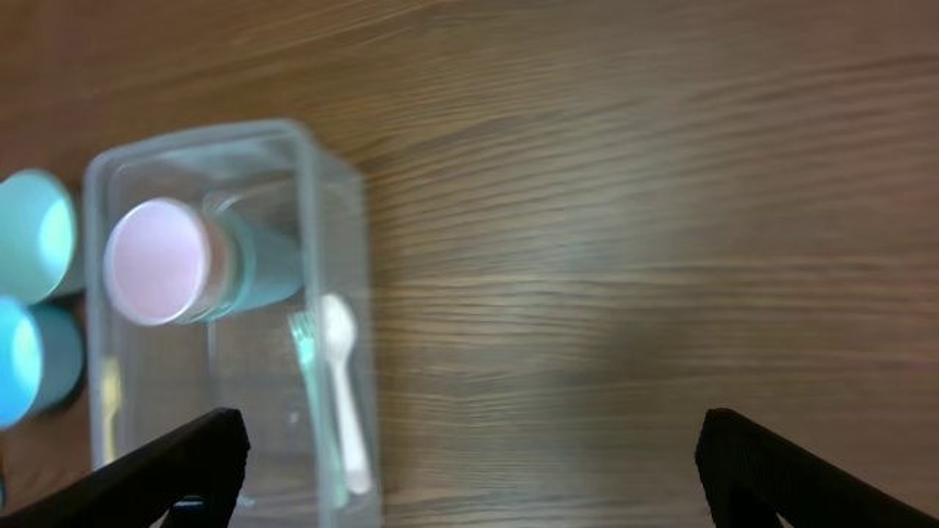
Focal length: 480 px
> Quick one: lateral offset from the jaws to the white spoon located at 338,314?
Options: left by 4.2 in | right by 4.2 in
left by 4.2 in
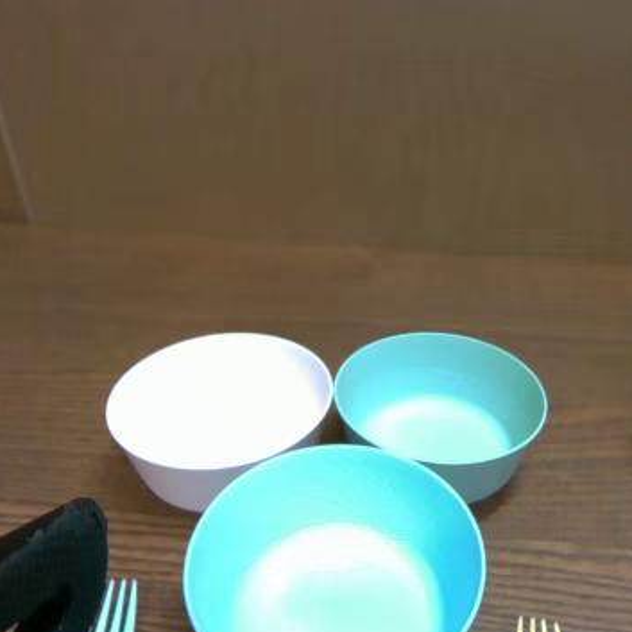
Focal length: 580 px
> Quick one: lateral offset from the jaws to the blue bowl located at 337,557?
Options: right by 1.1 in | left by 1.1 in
left by 1.1 in
